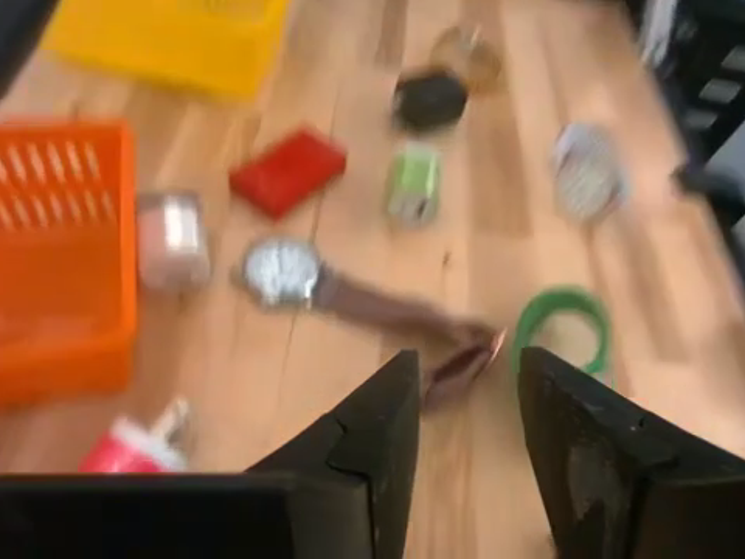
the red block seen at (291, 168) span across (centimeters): 3.9
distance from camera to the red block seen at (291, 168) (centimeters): 28.2
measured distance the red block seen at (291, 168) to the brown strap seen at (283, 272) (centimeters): 6.6
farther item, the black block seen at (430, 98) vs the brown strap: black block
